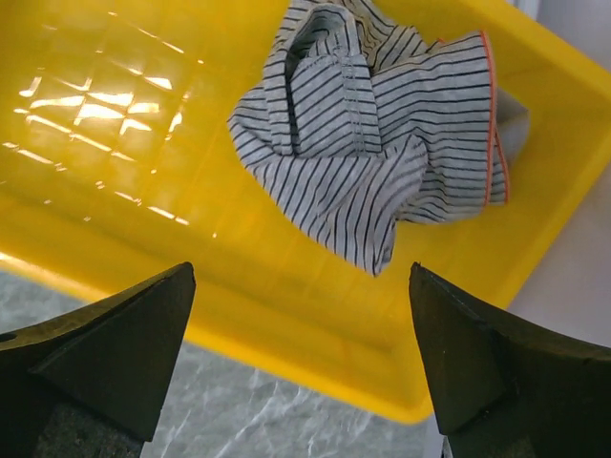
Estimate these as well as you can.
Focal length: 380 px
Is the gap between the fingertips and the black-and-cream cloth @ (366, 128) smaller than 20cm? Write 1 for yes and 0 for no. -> 1
